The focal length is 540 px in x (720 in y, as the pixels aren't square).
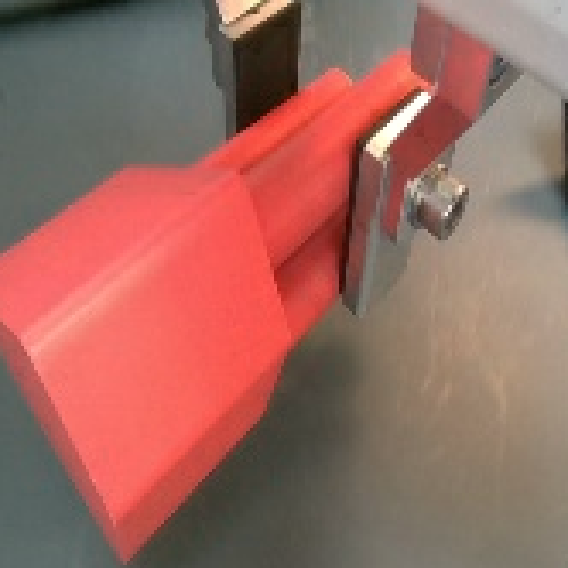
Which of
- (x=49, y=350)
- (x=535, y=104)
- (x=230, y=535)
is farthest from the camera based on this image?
(x=535, y=104)

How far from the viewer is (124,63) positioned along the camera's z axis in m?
0.245

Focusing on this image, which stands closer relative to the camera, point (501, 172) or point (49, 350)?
point (49, 350)

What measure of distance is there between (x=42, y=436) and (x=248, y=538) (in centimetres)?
6.6

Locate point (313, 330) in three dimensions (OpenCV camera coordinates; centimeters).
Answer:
(0.9, 1.1, 17.4)

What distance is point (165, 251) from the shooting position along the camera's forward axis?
93 mm

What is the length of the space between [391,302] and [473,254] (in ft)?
0.112

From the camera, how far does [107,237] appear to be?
9.8 centimetres

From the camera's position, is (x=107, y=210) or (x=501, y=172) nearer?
(x=107, y=210)

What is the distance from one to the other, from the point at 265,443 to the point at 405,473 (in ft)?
0.133

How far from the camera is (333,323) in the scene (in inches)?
6.91

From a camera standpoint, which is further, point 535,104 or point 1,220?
point 535,104

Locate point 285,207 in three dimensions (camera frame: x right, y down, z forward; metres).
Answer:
(0.000, -0.013, 0.122)

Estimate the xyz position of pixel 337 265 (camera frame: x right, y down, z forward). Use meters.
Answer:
(0.014, -0.004, 0.147)

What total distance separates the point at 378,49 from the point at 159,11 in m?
0.106

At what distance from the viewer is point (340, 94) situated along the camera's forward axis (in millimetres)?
147

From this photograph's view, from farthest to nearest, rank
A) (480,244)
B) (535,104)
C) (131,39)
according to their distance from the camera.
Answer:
1. (131,39)
2. (535,104)
3. (480,244)

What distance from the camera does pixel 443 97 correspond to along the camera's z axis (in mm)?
127

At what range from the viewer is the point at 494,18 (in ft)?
0.216

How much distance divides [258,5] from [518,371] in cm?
11.2

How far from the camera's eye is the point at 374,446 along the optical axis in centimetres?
15.4

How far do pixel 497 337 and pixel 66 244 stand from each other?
132 millimetres

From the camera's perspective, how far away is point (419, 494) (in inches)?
5.79
